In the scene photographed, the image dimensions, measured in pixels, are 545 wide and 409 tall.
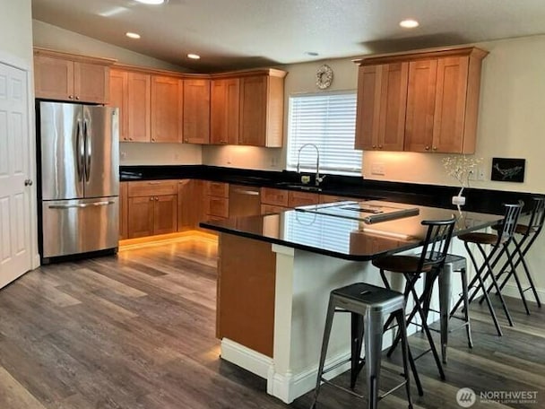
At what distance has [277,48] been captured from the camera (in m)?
5.49

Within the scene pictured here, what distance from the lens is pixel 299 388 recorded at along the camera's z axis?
2.56m

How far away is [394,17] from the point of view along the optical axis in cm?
401

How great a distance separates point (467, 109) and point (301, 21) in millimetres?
1753

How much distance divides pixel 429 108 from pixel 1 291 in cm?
427

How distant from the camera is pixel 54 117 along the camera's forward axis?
4.97 m

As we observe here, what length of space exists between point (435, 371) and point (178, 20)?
4.07 metres

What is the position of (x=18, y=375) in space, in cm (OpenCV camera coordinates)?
(-146, 98, 272)

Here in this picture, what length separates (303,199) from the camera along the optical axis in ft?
17.8

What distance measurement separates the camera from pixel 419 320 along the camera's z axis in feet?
11.7

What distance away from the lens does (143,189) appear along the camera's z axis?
6.17 m

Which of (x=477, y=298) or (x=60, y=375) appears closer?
(x=60, y=375)

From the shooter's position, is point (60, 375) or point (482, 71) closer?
point (60, 375)

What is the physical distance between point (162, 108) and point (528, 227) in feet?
15.5

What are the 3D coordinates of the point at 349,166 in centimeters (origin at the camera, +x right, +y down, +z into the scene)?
(93, -46, 575)

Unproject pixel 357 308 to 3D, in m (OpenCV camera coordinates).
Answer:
(0.41, 0.50, 2.27)

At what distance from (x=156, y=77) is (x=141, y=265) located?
2.67m

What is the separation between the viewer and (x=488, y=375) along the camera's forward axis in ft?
9.46

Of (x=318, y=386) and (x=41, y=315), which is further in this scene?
(x=41, y=315)

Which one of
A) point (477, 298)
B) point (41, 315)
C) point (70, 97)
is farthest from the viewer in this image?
point (70, 97)

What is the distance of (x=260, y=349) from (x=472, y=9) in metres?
3.01

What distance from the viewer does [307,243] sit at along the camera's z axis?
2.34m

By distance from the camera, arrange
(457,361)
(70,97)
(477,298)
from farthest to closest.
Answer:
(70,97) → (477,298) → (457,361)
